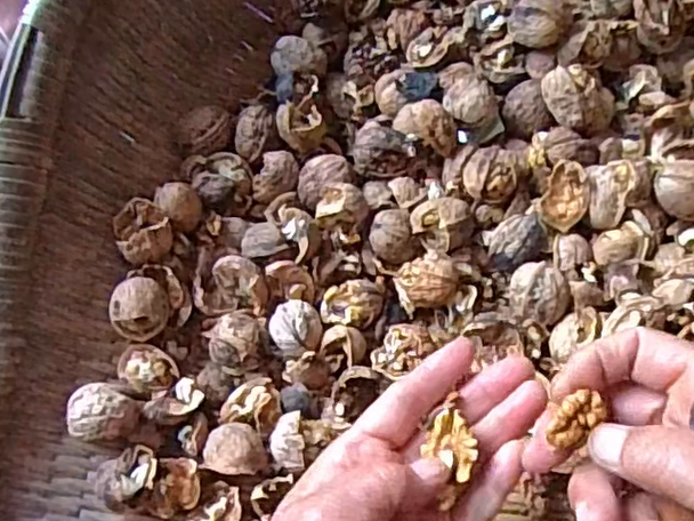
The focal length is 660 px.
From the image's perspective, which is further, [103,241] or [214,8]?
[214,8]

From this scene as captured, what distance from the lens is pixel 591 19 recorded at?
411mm

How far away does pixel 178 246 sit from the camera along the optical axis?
39.6cm

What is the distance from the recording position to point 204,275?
388mm

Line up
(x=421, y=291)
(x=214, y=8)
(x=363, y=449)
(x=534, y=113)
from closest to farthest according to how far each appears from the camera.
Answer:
(x=363, y=449) → (x=421, y=291) → (x=534, y=113) → (x=214, y=8)

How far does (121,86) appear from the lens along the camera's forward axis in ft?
1.339

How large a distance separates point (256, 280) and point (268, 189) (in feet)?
0.213

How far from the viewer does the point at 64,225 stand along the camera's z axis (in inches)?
14.37

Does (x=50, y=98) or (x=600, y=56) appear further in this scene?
(x=600, y=56)

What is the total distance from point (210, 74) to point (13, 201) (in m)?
0.173

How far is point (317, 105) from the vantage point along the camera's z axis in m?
0.419

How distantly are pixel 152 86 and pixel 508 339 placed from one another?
0.272 metres

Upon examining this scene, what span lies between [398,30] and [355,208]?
135mm

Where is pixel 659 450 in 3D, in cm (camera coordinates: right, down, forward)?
(9.8, 6.0, 21.2)

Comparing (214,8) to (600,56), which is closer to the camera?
(600,56)

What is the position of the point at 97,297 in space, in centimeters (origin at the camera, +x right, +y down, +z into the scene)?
(-14.2, 2.1, 37.4)

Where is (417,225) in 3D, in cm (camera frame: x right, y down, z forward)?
(3.9, -1.9, 36.9)

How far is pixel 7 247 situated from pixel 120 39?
0.491 feet

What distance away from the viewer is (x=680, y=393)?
23.8 cm

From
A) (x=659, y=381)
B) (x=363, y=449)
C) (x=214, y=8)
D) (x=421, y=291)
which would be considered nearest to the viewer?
(x=659, y=381)

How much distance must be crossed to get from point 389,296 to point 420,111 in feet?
0.346

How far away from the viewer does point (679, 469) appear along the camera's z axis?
0.676ft

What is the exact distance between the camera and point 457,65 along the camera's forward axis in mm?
411
